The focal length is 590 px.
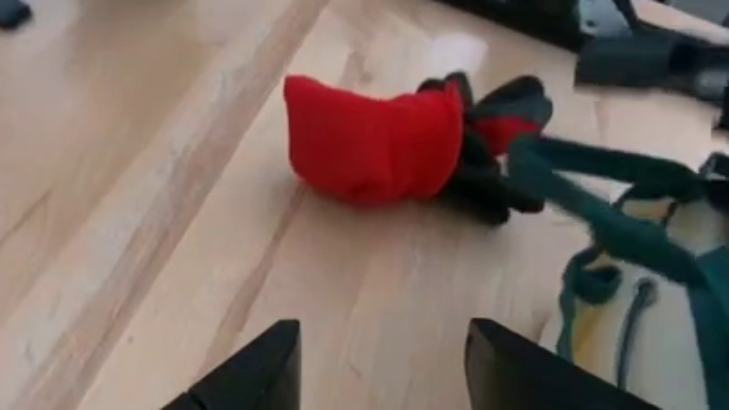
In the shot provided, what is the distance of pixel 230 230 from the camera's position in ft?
0.98

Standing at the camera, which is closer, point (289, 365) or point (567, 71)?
point (289, 365)

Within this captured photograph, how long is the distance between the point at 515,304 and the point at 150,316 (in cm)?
18.9

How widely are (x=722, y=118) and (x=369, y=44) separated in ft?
0.97

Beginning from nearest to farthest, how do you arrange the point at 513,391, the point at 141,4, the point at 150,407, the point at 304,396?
the point at 513,391
the point at 150,407
the point at 304,396
the point at 141,4

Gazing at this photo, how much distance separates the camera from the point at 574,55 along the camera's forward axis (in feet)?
1.77

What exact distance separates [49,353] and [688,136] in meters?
0.49

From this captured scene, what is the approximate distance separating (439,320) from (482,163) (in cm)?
9.2

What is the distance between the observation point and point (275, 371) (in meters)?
0.08

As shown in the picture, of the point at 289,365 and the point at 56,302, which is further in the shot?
the point at 56,302

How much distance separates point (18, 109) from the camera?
31.4cm

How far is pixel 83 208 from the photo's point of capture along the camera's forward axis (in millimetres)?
283

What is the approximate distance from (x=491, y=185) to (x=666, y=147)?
221 mm

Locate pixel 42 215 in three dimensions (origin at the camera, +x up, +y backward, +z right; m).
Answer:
(-0.005, -0.273, -0.157)

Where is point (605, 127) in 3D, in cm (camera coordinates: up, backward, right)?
(6.0, -47.2, 18.6)

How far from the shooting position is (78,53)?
0.36 metres

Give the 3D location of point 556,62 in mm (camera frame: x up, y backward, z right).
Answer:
(121, -522, 164)

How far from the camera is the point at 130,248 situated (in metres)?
0.28

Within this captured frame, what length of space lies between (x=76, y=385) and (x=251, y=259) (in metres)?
0.10

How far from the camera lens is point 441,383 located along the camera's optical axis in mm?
274

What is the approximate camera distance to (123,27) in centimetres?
39.0

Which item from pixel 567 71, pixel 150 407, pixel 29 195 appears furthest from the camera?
pixel 567 71
